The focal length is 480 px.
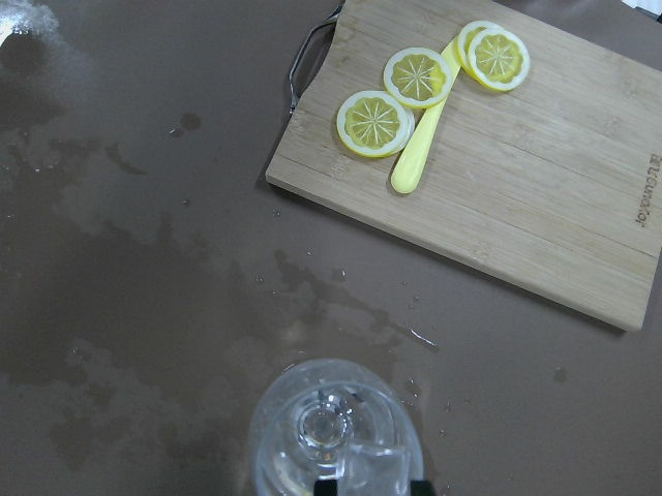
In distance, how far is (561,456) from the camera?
0.374 m

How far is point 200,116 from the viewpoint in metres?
0.408

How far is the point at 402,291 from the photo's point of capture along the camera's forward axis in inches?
15.40

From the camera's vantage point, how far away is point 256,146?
1.334ft

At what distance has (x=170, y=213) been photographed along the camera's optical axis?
1.275 ft

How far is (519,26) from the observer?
43.3 cm

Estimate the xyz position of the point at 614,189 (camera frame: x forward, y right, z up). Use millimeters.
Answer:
(408, 242, 49)

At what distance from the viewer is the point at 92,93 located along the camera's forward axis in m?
0.404

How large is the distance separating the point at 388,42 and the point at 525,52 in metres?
0.121

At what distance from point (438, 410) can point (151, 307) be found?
238 millimetres

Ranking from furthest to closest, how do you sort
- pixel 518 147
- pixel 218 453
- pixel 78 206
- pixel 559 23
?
pixel 559 23 → pixel 518 147 → pixel 78 206 → pixel 218 453

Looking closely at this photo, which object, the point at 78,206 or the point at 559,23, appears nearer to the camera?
the point at 78,206

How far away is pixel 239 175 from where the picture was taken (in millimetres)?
400

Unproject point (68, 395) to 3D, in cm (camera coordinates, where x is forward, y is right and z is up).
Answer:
(35.4, -19.5, -11.1)

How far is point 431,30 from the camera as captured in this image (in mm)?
425

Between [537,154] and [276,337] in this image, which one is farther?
[537,154]

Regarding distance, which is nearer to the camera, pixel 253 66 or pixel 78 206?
pixel 78 206

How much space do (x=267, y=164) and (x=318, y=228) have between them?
0.229 ft

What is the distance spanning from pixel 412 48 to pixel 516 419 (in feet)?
1.049

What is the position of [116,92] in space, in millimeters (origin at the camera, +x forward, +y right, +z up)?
(406, -183, 131)

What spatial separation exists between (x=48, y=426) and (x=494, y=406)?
0.338m

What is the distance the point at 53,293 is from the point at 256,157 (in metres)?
0.191

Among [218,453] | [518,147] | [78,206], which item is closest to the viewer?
[218,453]
